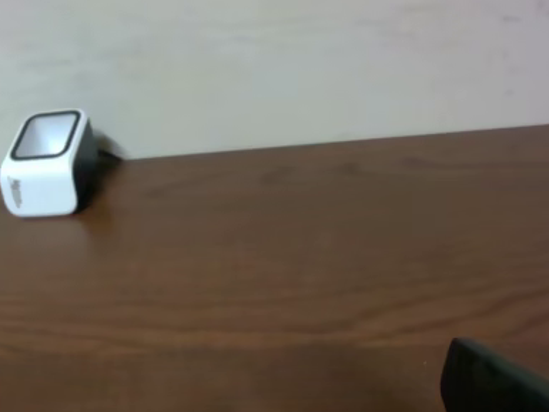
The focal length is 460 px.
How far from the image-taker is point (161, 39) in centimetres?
53.3

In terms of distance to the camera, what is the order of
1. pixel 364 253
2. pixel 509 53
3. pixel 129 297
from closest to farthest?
1. pixel 129 297
2. pixel 364 253
3. pixel 509 53

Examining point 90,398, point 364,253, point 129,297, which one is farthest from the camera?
point 364,253

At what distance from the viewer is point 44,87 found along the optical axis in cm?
55.4

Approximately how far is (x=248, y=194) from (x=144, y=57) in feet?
0.70

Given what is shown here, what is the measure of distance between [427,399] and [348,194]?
0.24 m

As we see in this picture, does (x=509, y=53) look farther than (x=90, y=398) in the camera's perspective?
Yes

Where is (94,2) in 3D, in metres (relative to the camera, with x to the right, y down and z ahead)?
(-0.206, -0.235, 0.510)

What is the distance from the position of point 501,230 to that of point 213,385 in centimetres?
27.9

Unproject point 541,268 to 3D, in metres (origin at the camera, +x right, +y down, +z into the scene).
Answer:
(0.195, 0.047, 0.374)

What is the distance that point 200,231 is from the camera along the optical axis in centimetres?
44.4

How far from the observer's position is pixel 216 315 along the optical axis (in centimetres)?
34.2

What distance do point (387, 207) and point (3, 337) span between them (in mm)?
357

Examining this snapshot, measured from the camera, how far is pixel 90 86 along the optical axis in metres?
0.56

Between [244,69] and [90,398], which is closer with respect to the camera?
[90,398]

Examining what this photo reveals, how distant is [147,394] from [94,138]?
36.6cm

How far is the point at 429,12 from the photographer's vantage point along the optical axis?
535 millimetres

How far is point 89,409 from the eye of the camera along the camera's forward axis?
0.895ft

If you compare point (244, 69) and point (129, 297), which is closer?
point (129, 297)

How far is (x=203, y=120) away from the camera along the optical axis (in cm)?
58.5

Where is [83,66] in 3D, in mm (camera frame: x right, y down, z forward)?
(-235, -173, 544)

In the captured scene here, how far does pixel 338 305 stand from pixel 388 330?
3.9 centimetres

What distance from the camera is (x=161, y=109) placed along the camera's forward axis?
1.886ft
